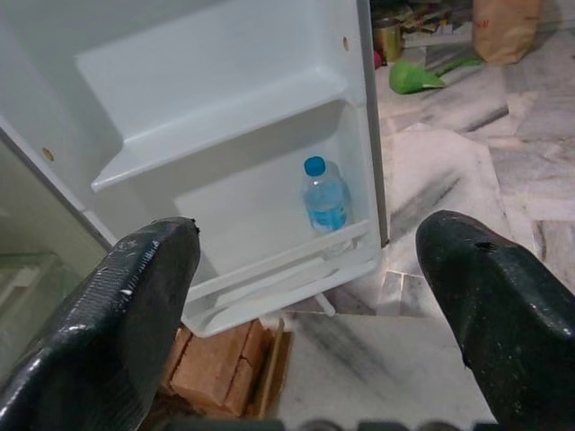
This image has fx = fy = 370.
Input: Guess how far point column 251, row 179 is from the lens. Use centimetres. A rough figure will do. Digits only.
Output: 54
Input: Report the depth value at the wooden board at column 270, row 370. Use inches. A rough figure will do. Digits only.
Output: 32
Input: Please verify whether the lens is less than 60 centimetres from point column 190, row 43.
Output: Yes.
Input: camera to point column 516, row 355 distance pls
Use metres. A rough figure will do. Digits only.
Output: 0.06
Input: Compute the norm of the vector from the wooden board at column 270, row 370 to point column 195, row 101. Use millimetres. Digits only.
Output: 607
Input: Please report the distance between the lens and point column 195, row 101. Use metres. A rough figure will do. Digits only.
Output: 0.44
